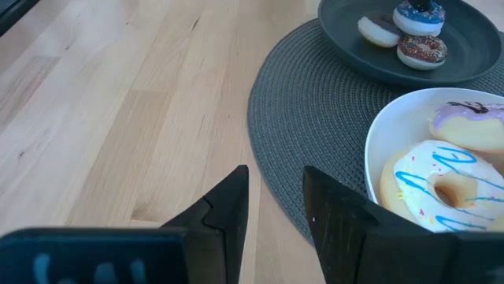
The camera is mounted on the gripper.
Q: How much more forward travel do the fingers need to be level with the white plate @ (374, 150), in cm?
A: 9.5
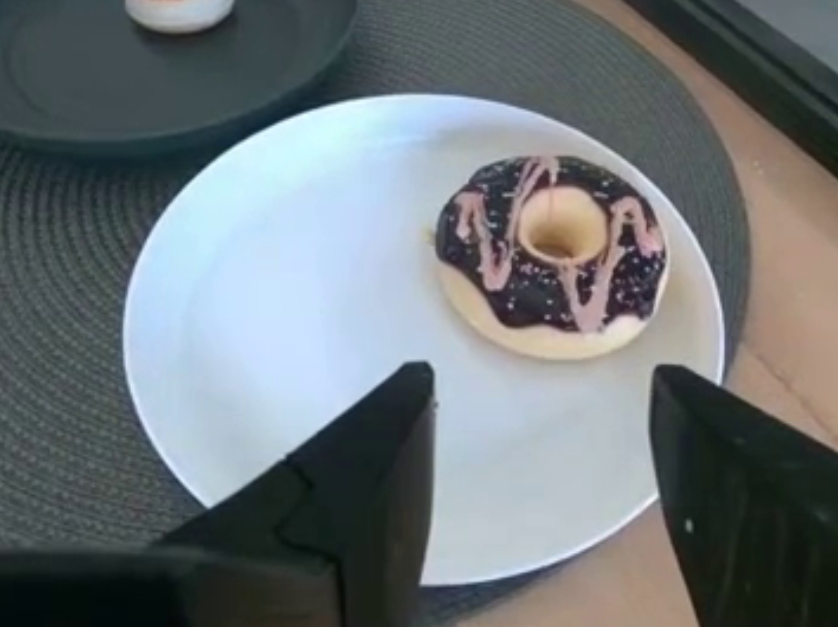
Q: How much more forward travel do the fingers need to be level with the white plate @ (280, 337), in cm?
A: 13.9
